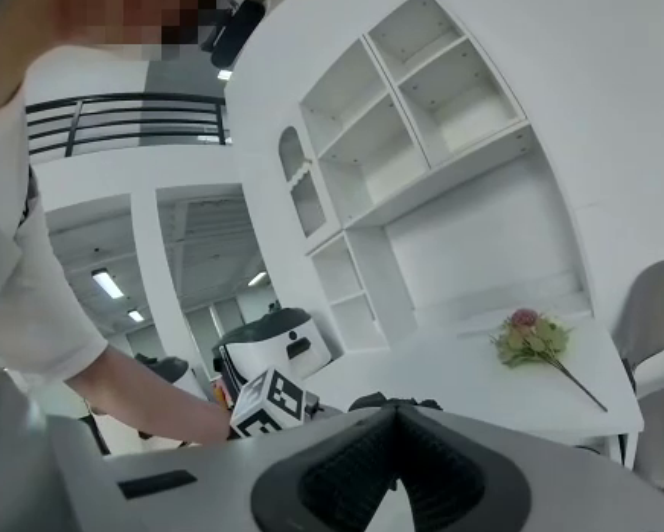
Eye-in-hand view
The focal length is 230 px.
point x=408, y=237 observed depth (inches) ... 37.5
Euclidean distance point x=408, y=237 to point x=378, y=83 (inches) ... 28.7
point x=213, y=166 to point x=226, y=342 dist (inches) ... 65.8
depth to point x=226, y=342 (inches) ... 50.5
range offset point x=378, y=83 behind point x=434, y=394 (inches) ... 19.9
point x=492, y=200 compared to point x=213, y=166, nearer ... point x=492, y=200
